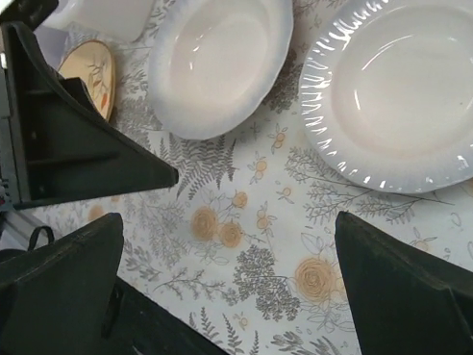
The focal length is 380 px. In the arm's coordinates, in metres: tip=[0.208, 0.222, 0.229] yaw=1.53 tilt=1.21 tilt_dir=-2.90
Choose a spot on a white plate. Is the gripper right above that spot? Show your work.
White plate: pixel (420, 77)
Where the gripper would land: (387, 245)
Error right in the image ≈ 0.043 m
Error up in the image ≈ 0.136 m
Image right, in the arm's axes = (cos(yaw), sin(yaw)) = (cos(1.53), sin(1.53)) = (0.041, 0.999)
Image up, in the arm's axes = (-sin(yaw), cos(yaw)) = (-0.999, 0.041)
Move = error right × image right + error up × image up = 0.043 × (0.041, 0.999) + 0.136 × (-0.999, 0.041) = (-0.134, 0.049) m
Target = tip + move = (0.208, 0.222) + (-0.134, 0.049) = (0.074, 0.271) m
Distance to move = √((-0.134)² + 0.049²) = 0.143 m
Lined up (within 0.02 m)? 0.143 ≥ 0.02, so no
